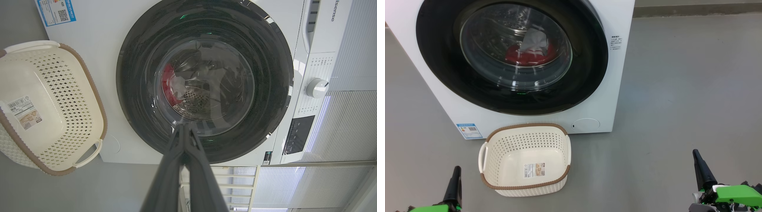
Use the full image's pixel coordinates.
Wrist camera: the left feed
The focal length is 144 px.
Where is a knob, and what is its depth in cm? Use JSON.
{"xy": [316, 87], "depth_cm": 34.6}
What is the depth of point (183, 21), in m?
0.301
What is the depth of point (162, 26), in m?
0.306
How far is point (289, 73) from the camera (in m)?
0.314
